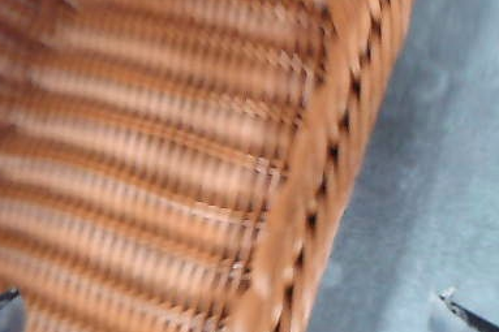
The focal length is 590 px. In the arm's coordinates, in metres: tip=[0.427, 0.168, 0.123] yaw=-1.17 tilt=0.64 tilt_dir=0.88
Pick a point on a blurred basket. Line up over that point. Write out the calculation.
Blurred basket: pixel (140, 197)
Where the gripper would land: (275, 306)
Error right in the image ~ -0.075 m
Error up in the image ~ 0.045 m
Image right, in the arm's axes = (cos(yaw), sin(yaw)) = (cos(-1.17), sin(-1.17)) = (0.390, -0.921)
Image up, in the arm's axes = (-sin(yaw), cos(yaw)) = (0.921, 0.390)
Move = error right * image right + error up * image up = -0.075 * (0.390, -0.921) + 0.045 * (0.921, 0.390) = (0.012, 0.087) m
Goal = tip + move = (0.427, 0.168) + (0.012, 0.087) = (0.439, 0.255) m
Length of the move = sqrt(0.012**2 + 0.087**2) = 0.088 m
Lined up to begin with (within 0.02 m)? 0.088 >= 0.02, so no
